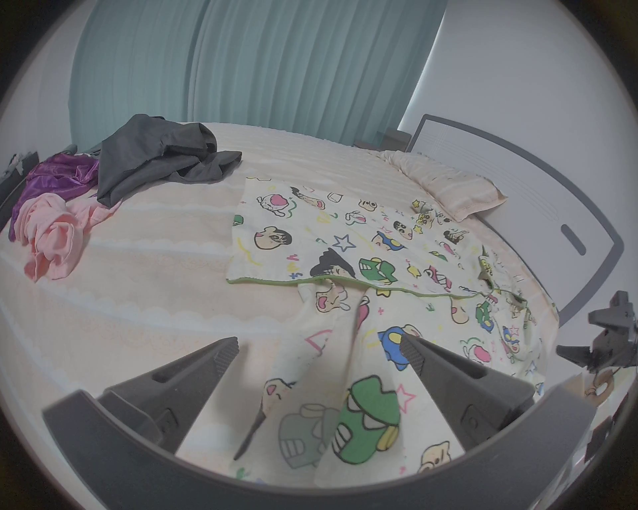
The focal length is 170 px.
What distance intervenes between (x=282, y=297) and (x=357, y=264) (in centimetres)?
9.5

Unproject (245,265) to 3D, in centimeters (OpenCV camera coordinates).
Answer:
(-6.5, 1.0, 14.8)

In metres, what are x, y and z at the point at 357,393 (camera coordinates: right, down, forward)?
(0.027, 0.095, 0.097)

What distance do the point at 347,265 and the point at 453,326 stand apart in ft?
0.499

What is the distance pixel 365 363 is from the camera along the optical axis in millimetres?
116

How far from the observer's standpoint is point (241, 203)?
22.4cm

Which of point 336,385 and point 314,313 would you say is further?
point 314,313

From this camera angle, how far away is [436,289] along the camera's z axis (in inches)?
7.64

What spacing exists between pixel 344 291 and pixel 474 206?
796mm

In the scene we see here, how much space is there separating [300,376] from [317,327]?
38 mm

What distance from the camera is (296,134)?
36.69 inches

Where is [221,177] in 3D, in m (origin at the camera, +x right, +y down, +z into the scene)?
(-0.169, -0.135, 0.261)

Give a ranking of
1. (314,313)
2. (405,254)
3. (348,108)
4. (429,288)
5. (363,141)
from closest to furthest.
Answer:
(314,313) < (429,288) < (405,254) < (348,108) < (363,141)

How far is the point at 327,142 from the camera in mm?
930

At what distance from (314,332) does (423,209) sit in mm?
390

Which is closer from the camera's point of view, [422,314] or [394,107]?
[422,314]

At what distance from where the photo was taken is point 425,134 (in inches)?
38.82

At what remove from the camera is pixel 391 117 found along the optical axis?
125.6 centimetres

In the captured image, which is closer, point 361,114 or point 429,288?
point 429,288

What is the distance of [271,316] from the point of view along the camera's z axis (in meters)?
0.129

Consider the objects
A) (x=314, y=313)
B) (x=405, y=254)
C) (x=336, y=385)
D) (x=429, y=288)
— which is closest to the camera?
(x=336, y=385)

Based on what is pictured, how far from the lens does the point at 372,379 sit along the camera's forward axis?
0.107 meters

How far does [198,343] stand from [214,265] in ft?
0.238
